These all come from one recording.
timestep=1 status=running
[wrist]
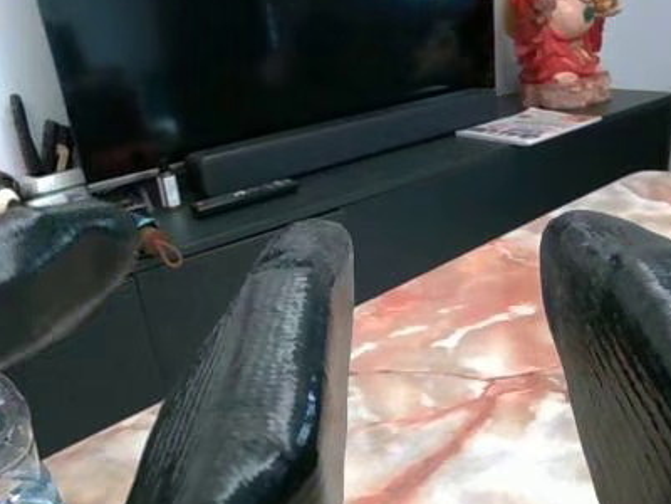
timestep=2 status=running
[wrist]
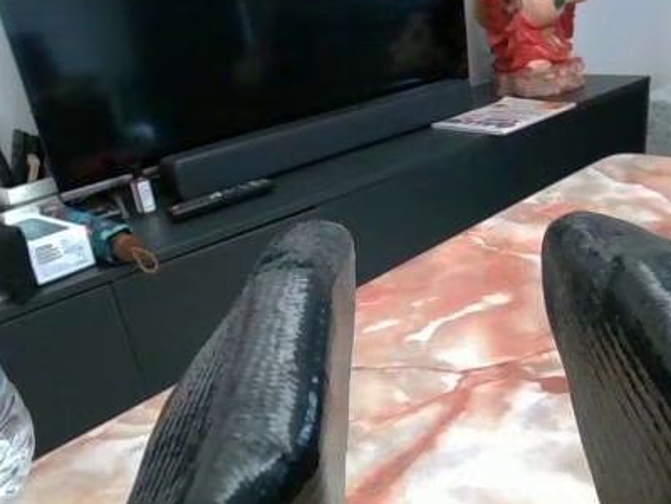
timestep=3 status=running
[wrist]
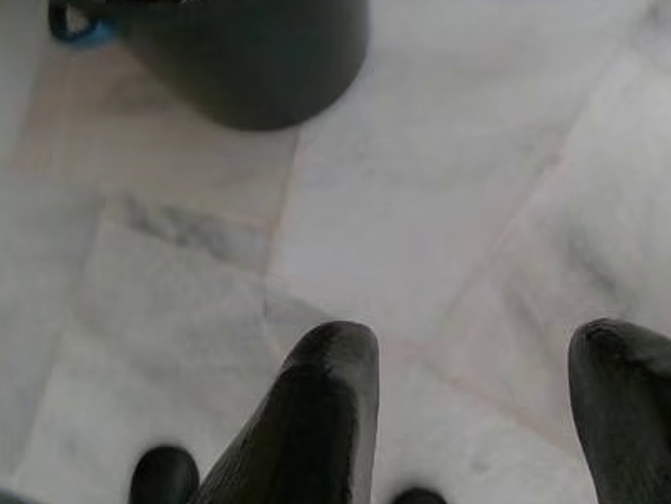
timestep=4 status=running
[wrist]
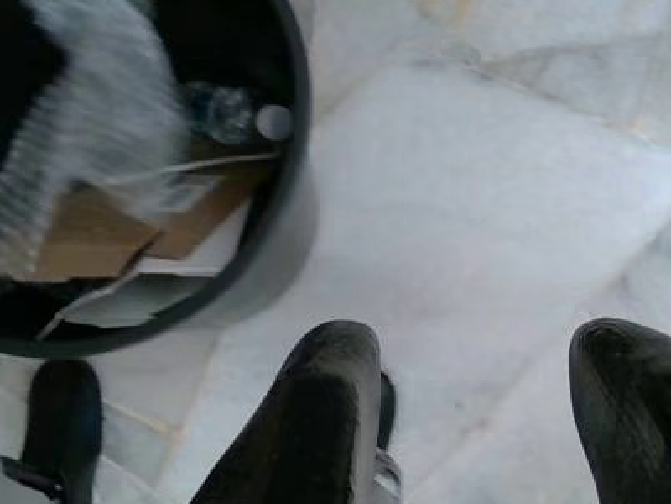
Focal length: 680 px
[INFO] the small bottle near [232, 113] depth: 52.0 centimetres
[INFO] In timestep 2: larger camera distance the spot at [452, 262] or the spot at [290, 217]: the spot at [290, 217]
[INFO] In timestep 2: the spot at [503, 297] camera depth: 40.4 centimetres
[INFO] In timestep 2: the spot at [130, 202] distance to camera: 119.1 centimetres
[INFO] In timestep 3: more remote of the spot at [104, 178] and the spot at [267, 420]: the spot at [104, 178]
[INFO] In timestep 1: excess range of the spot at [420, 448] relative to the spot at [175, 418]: 23.6 centimetres
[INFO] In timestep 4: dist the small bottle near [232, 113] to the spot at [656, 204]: 39.8 centimetres
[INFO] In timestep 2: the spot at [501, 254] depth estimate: 46.8 centimetres
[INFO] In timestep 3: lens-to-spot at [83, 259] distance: 75.1 centimetres
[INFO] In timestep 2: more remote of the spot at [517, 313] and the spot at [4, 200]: the spot at [4, 200]
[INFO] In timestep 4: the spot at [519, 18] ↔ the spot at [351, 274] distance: 29.5 centimetres
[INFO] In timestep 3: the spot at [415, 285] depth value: 69.9 centimetres
